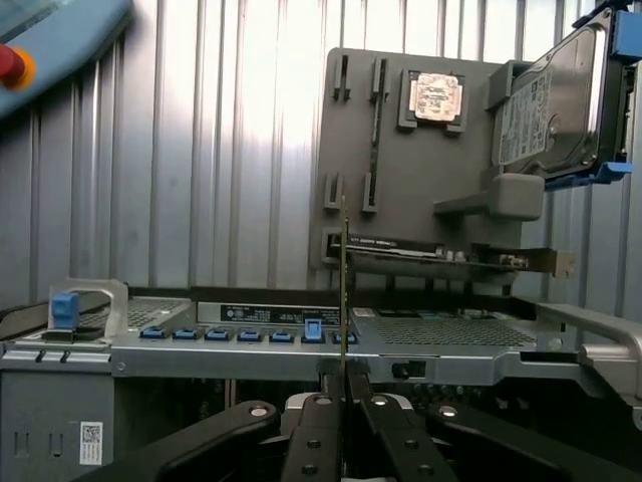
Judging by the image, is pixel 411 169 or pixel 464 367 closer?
pixel 464 367

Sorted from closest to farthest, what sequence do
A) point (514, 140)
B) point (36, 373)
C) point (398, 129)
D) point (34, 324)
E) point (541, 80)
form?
point (36, 373), point (34, 324), point (541, 80), point (514, 140), point (398, 129)

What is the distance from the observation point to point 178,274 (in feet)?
1.258

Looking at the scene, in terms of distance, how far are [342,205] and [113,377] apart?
0.759 ft

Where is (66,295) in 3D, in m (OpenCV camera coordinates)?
(-0.148, 0.029, 0.228)

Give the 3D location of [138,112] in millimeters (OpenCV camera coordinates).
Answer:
(-176, -129, 382)

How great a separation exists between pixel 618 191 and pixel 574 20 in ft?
0.578

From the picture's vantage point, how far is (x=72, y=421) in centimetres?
22.6

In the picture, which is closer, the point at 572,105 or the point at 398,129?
the point at 572,105

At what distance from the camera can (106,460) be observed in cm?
22.9

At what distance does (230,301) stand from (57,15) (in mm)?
296

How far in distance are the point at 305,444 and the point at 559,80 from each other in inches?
12.01

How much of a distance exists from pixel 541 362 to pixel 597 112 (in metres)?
0.159

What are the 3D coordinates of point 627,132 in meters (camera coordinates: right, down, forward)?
(0.188, -0.070, 0.239)

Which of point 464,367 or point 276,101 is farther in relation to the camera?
point 276,101

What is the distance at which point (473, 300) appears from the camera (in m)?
0.381

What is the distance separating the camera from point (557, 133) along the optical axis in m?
0.275

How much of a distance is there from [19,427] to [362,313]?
0.247 metres

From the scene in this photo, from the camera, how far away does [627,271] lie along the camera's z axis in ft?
1.296

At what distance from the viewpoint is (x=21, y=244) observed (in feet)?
1.245

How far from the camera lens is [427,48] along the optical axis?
38.6 centimetres

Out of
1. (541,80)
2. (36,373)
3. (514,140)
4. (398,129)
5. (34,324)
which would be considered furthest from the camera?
(398,129)

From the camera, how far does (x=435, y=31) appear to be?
0.387m
